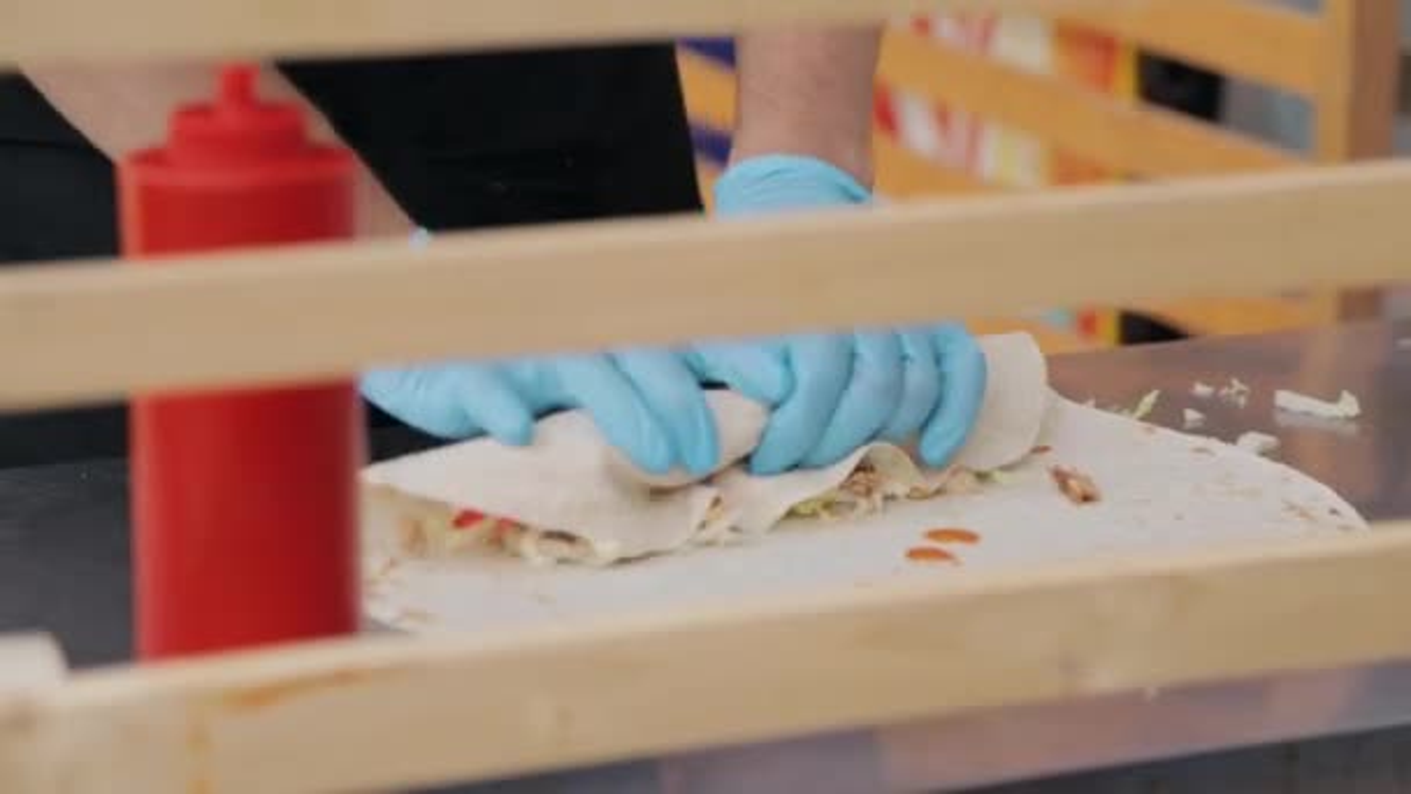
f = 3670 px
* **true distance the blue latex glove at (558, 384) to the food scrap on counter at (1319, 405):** 0.40 m
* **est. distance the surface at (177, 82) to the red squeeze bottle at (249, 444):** 0.40 m
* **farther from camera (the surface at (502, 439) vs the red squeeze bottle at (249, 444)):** the surface at (502, 439)
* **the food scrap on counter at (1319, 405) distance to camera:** 1.79 m
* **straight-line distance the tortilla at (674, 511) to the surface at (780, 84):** 0.43 m
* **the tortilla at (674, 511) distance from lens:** 1.60 m
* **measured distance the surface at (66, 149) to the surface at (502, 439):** 0.36 m
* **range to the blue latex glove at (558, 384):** 1.64 m
